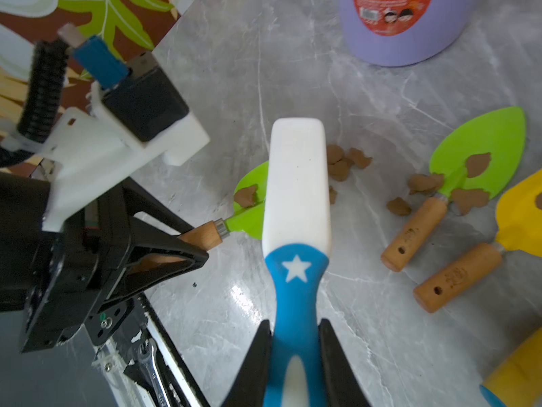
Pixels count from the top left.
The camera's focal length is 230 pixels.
Operator: What's the distance from my viewpoint to the spot at x=494, y=64?
Robot: 243 millimeters
Operator: Does the camera see the spot at x=39, y=124 from a shorter distance than the spot at x=535, y=220? Answer yes or no.
Robot: yes
Operator: The spot at x=378, y=105 vs the spot at x=514, y=302, which is nearer the lens?
Robot: the spot at x=514, y=302
Operator: camera to the spot at x=143, y=343 distance pls
Robot: 318 millimeters
Operator: Determine the distance from the spot at x=143, y=343 to the spot at x=494, y=64.
Robot: 542 millimeters
Operator: So how far away from us is the spot at x=479, y=77 in this picture?
Robot: 246 millimeters
Operator: How far do you reckon the spot at x=514, y=302 is from the spot at x=39, y=124?
Robot: 352 millimeters
